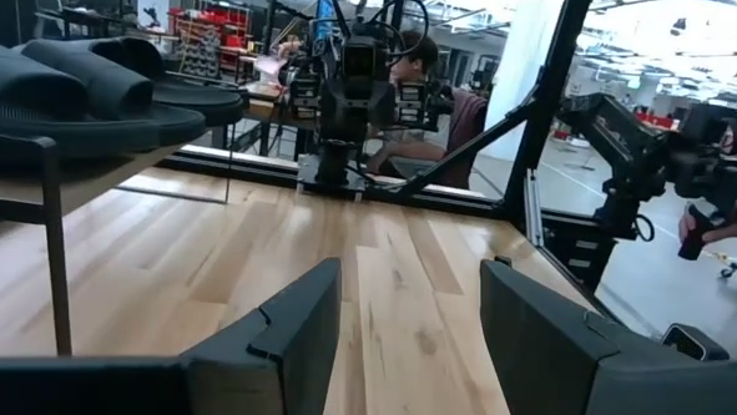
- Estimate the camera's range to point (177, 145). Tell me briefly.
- Point (177, 145) sits about 33.9 cm away.
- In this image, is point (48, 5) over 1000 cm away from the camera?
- no
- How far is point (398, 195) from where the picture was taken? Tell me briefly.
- Its depth is about 77.1 cm.
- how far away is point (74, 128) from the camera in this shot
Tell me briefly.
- Roughly 22.2 cm.
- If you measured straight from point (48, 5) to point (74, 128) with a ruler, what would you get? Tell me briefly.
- About 641.3 cm, straight-line.
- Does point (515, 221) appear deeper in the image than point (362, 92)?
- yes
